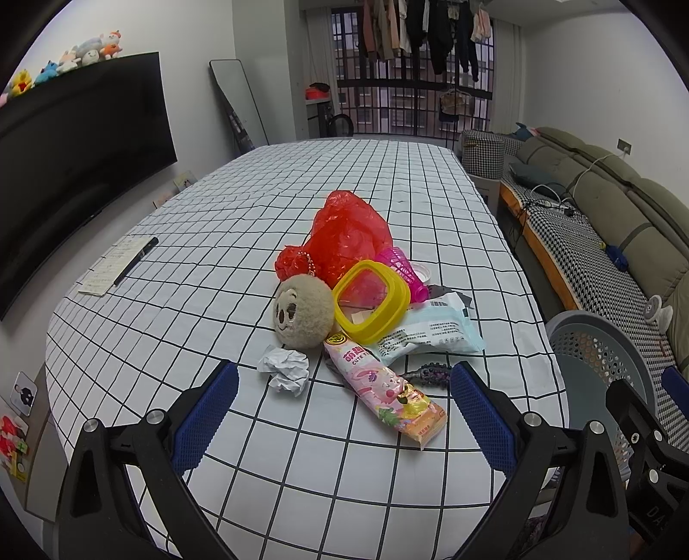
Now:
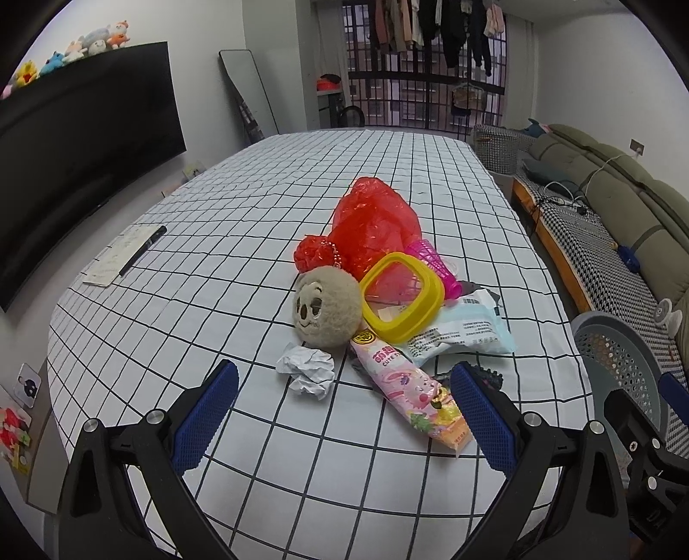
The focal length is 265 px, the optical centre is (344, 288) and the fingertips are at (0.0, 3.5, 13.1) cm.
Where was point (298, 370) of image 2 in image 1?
[276, 369]
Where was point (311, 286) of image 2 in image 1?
[287, 292]
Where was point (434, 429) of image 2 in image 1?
[400, 422]
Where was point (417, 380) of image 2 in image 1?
[384, 377]
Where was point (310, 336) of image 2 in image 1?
[287, 338]
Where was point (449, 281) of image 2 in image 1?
[415, 285]
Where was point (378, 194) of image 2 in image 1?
[349, 206]
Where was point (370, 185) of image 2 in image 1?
[342, 198]
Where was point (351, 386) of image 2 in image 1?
[326, 384]
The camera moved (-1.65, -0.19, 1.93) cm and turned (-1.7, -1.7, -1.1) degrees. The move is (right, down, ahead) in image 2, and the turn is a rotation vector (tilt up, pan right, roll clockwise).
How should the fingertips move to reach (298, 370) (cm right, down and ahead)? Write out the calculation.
Match in image 1: (276, 369)
Lens distortion: too large to triangulate
Estimated depth ≈ 18.2 cm
Right of the camera ≈ -3.3 cm
Down from the camera ≈ 5.9 cm
From the fingertips = (right, down, depth) − fingertips = (-3.3, 5.9, 18.2) − (0.0, 3.5, 13.1) = (-3.3, 2.4, 5.1) cm
If I closed now, would that point be between the fingertips? no
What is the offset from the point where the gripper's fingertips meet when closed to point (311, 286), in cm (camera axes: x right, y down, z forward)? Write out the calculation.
Match in image 1: (287, 292)
Lens distortion: small
Without the rotation = (287, 292) rotated by (1.7, 1.7, 1.1) degrees = (295, 283)
Shift in x = 295 − 311 = -16 px
Pixels from centre = 295 − 344 = -49 px
Depth = (focal length × move right − pixels from centre × move ahead) / shift = (265 × (-1.65) − (-49) × 1.93) / (-16) = (-437.25 − (-94.57)) / (-16) = -342.68 / (-16) = 21.4 cm
Right of the camera = (x − centre x) × depth / focal length = (311 − 344) × 21.4 / 265 = -2.7 cm
Down from the camera = (y − centre y) × depth / focal length = (286 − 288) × 21.4 / 265 = -0.2 cm
From the fingertips = (right, down, depth) − fingertips = (-2.7, -0.2, 21.4) − (0.0, 3.5, 13.1) = (-2.7, -3.7, 8.3) cm
If I closed now, would that point be between the fingertips? no
